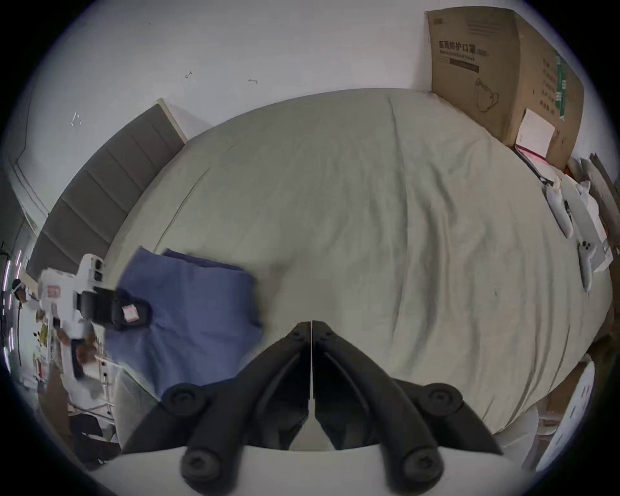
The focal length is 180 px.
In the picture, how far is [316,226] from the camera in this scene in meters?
0.249

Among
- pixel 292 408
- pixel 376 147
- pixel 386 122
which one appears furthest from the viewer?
pixel 386 122

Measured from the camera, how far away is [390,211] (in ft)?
0.766

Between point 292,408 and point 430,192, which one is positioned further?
point 430,192

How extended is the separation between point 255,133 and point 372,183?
1.528ft

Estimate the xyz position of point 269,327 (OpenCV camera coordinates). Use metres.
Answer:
(-0.045, 0.089, 0.191)

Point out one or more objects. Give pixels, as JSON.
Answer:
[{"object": "shirt", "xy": [191, 308]}]

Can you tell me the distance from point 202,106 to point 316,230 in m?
1.147

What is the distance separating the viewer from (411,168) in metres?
0.270

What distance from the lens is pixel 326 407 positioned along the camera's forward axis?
0.224ft

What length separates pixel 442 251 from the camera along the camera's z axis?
0.185m

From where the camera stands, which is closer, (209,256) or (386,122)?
(209,256)

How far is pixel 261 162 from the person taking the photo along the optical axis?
1.255ft

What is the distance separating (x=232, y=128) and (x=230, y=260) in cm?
70.7

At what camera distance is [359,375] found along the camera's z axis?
55 mm

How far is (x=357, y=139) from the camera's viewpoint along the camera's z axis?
13.93 inches

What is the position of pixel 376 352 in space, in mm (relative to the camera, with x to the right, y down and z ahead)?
(64, 102, 153)

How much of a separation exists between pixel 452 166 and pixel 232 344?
44.5 centimetres
